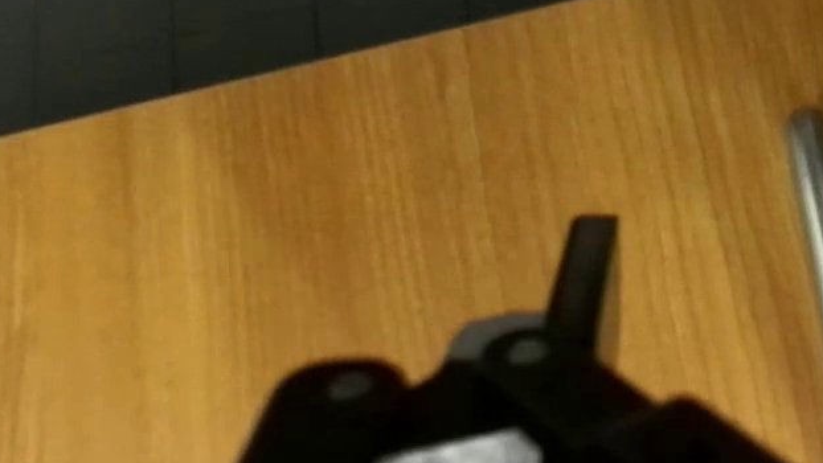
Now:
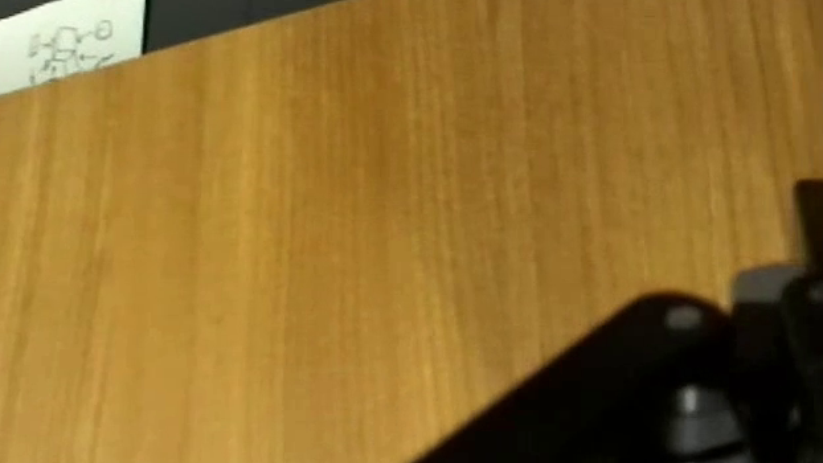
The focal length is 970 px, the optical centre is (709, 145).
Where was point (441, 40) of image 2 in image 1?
[388, 107]
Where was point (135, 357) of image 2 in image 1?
[76, 427]
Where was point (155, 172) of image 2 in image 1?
[80, 242]
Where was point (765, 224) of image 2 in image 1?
[710, 260]
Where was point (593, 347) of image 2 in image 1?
on the gripper
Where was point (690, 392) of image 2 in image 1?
on the gripper
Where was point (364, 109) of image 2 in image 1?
[313, 173]
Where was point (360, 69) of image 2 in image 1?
[305, 135]
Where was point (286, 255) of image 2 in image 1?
[242, 315]
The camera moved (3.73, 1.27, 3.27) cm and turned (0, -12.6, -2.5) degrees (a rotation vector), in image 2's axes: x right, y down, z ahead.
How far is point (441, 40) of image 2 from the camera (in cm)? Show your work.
In image 1: (388, 107)
Lens distortion: small
Without the rotation = (388, 107) rotated by (0, 12.6, 2.5) degrees = (614, 100)
Disparity in x = 614 - 441 = 173 px
Pixels from centre = 614 - 709 = -95 px
Depth = (focal length * move right - pixels from centre * move ahead) / disparity = (970 * 3.73 - (-95) * 3.27) / 173 = (3618.1 - (-310.65)) / 173 = 3928.75 / 173 = 22.7 cm
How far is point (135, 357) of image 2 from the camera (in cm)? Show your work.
In image 1: (76, 427)
Lens distortion: small
Without the rotation = (76, 427) rotated by (0, 12.6, 2.5) degrees = (336, 376)
Disparity in x = 336 - 135 = 201 px
Pixels from centre = 336 - 709 = -373 px
Depth = (focal length * move right - pixels from centre * move ahead) / disparity = (970 * 3.73 - (-373) * 3.27) / 201 = (3618.1 - (-1219.71)) / 201 = 4837.81 / 201 = 24.1 cm
